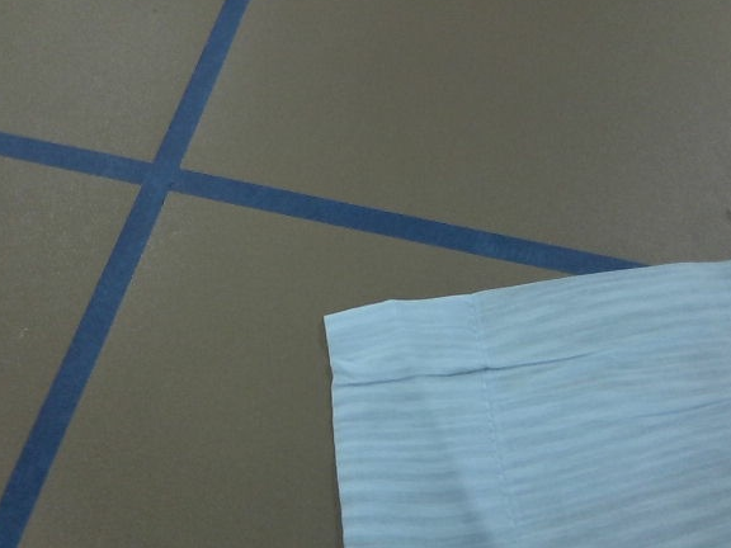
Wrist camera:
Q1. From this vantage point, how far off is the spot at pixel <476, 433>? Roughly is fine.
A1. Depth: 18 cm.

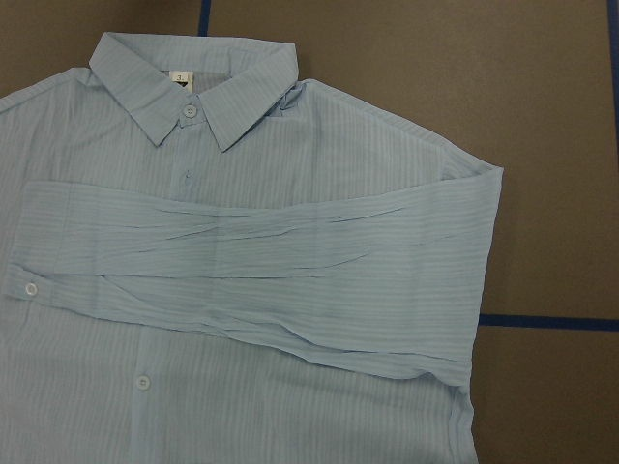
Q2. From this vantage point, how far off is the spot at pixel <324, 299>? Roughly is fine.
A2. Depth: 39 cm.

